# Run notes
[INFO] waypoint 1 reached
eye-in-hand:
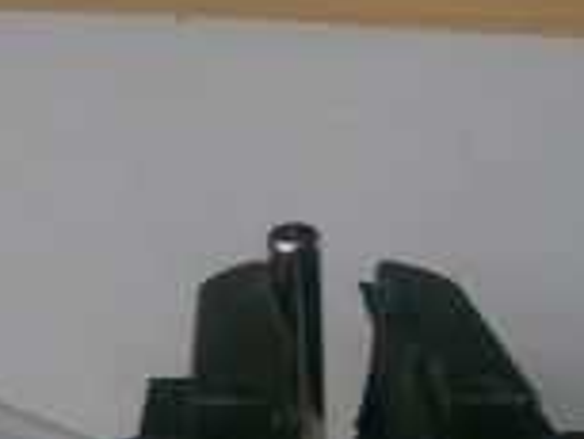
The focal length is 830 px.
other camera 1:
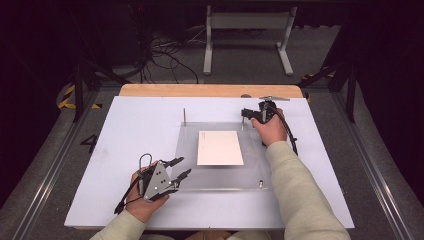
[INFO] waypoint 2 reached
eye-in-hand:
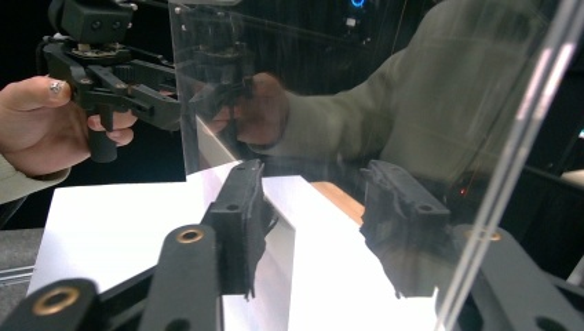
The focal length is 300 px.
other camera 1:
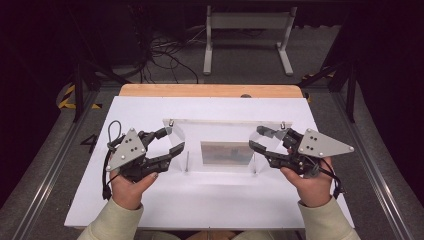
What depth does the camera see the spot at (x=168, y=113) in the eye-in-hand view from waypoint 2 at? ~8.7 inches.
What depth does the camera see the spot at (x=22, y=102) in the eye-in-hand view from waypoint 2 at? ~9.5 inches.
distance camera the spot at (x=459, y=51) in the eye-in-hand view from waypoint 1 ~8.4 inches.
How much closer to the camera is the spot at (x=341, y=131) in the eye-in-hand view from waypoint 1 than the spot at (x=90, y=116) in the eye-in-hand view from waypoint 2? 2.6 inches.
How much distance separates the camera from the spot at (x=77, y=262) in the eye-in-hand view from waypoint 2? ~14.3 inches.
